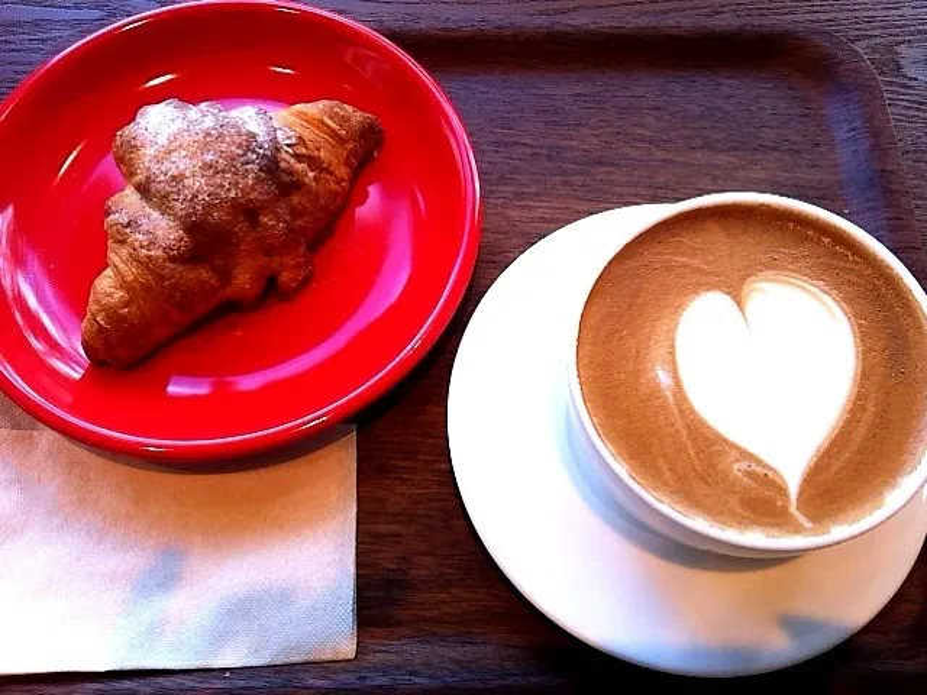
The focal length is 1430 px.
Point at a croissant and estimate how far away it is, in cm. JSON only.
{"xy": [215, 213], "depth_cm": 50.1}
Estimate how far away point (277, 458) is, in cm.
49.3
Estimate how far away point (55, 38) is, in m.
0.57
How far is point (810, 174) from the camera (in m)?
0.56
